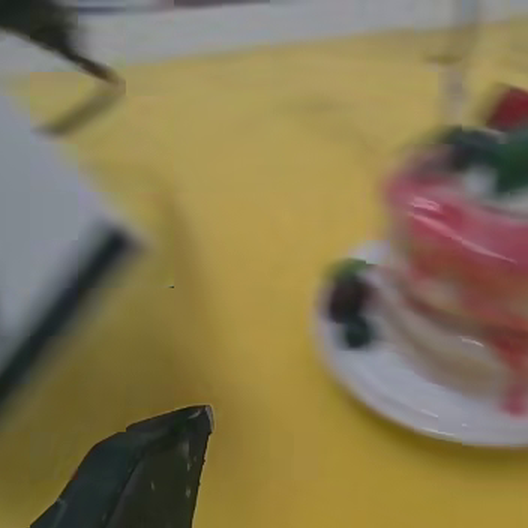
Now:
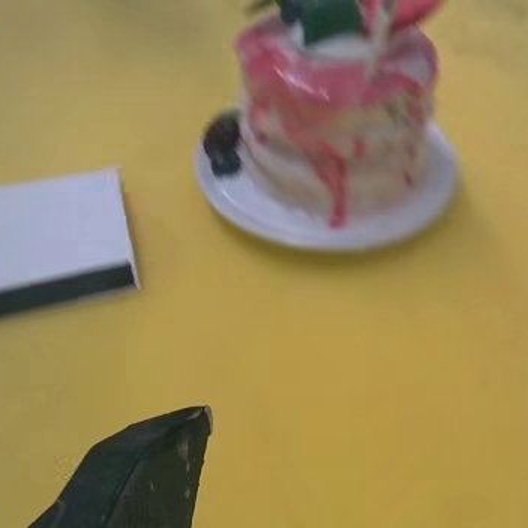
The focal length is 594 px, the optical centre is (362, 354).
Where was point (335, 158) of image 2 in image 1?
[523, 332]
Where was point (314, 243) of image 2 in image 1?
[490, 437]
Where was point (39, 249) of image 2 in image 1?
hidden
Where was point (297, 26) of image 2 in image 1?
[477, 173]
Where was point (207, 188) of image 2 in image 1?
[336, 363]
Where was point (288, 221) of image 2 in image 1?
[451, 407]
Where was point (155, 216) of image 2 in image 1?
[266, 398]
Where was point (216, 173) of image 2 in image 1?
[346, 344]
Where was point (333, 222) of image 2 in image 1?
[510, 407]
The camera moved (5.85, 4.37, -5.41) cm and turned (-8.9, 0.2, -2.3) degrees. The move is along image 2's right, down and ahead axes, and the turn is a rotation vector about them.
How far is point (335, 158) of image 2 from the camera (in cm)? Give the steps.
Same point in image 1: (523, 332)
Lens distortion: small
Without the rotation = (523, 332) rotated by (8.9, -0.2, 2.3) degrees = (526, 245)
Shift in x = 526 - 335 = 191 px
Pixels from centre = 526 - 362 = 164 px
Depth = (focal length × move right - pixels from centre × move ahead) / shift = (594 × 5.85 - 164 × (-5.41)) / 191 = (3474.9 - (-887.24)) / 191 = 4362.14 / 191 = 22.8 cm
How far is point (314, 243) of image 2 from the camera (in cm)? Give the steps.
Same point in image 1: (490, 437)
Lens distortion: small
Without the rotation = (490, 437) rotated by (8.9, -0.2, 2.3) degrees = (485, 349)
Shift in x = 485 - 314 = 171 px
Pixels from centre = 485 - 362 = 123 px
Depth = (focal length × move right - pixels from centre × move ahead) / shift = (594 × 5.85 - 123 × (-5.41)) / 171 = (3474.9 - (-665.43)) / 171 = 4140.33 / 171 = 24.2 cm
